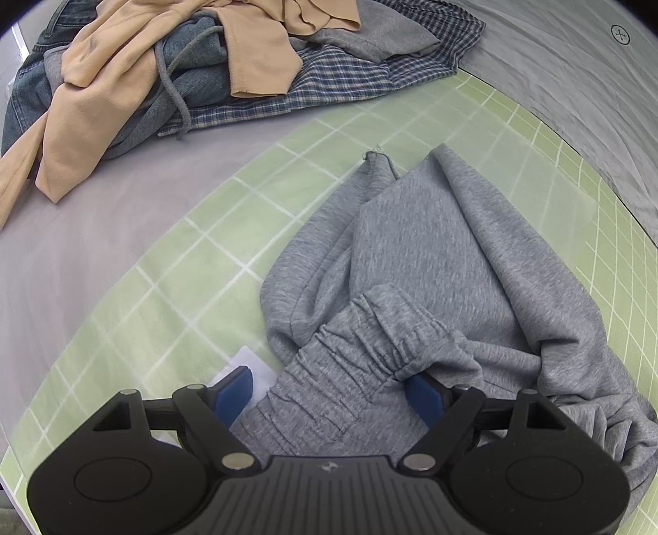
depth reading for the spot at pixel (189,463): 5.6 centimetres
straight-line distance the spot at pixel (434,496) to the spot at pixel (415,423): 8.4 centimetres
the spot at pixel (434,496) vs the spot at pixel (340,131) farther: The spot at pixel (340,131)
the spot at pixel (242,112) distance to camera: 21.1 centimetres
the spot at pixel (415,423) depth: 12.8 centimetres
the spot at pixel (364,90) distance from lens: 23.5 centimetres
camera-to-spot at pixel (473,238) distance: 16.7 centimetres
